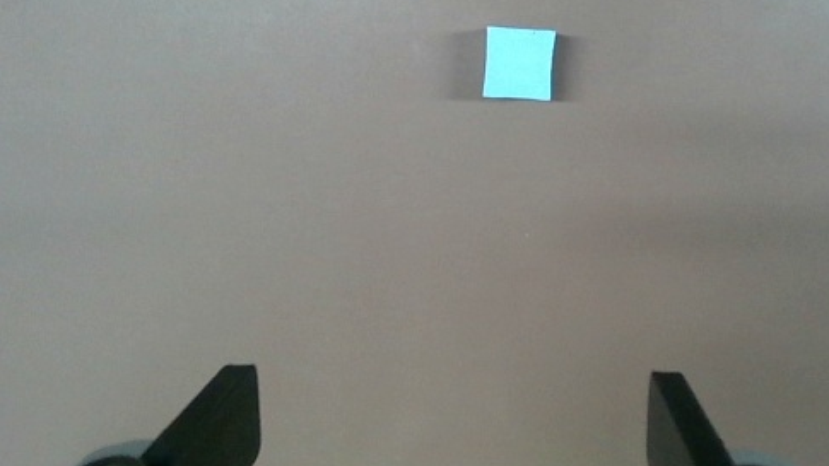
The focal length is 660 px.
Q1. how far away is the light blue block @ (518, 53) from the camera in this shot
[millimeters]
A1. The camera is 563 millimeters from the light blue block @ (518, 53).

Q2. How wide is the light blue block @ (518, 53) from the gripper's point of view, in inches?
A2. Close to 2.2 inches.

